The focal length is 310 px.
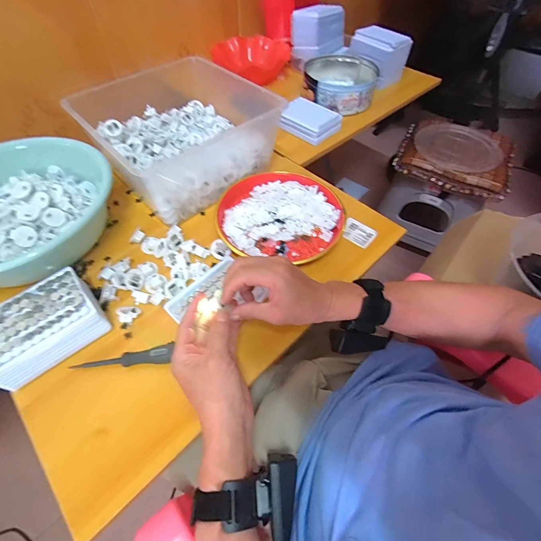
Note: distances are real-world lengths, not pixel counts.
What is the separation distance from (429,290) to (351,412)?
17.0cm

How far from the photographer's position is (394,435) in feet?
0.986

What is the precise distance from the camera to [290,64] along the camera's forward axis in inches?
34.64

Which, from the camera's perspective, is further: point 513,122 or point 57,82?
point 513,122

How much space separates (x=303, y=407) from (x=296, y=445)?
4.1 centimetres

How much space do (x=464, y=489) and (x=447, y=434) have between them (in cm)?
5.9

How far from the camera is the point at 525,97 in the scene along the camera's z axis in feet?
4.326

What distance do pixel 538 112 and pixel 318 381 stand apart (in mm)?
1614

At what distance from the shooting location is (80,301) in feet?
1.277

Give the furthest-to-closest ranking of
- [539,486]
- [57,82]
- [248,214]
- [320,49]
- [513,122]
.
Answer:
1. [513,122]
2. [320,49]
3. [57,82]
4. [248,214]
5. [539,486]

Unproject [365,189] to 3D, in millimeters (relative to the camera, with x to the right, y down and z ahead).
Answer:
(386, -334, 1260)

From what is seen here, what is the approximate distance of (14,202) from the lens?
0.466m

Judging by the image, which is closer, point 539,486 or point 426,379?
point 539,486

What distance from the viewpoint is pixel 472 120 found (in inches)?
57.61

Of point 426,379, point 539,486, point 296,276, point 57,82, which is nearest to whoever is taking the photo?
point 539,486

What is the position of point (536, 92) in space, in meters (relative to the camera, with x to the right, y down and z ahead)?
(1.095, -0.739, 1.279)

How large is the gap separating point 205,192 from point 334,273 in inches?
10.09

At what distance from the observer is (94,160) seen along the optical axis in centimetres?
49.5

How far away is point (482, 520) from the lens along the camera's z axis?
20.6 cm

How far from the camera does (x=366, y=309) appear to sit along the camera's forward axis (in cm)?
38.3

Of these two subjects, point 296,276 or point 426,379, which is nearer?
point 296,276

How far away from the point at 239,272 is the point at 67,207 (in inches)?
13.99

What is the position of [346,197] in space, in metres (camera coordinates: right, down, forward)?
(0.141, -0.139, 0.577)
